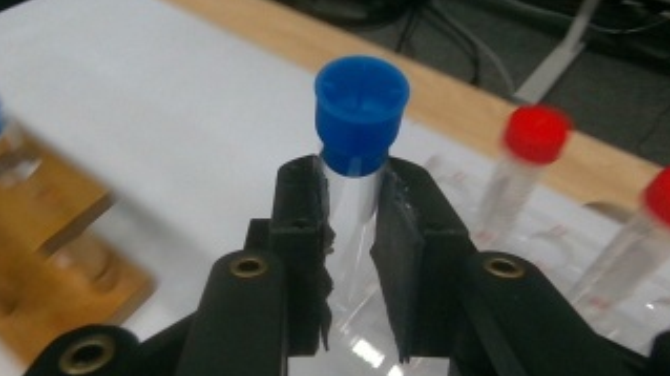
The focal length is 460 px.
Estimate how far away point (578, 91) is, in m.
1.382
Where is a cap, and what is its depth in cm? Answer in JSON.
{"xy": [362, 87], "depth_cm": 7.1}
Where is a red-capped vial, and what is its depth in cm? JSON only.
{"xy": [538, 127], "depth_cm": 15.8}
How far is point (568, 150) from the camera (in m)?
0.360
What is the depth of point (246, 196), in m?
0.299
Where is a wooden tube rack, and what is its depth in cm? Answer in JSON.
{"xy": [53, 280], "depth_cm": 23.9}
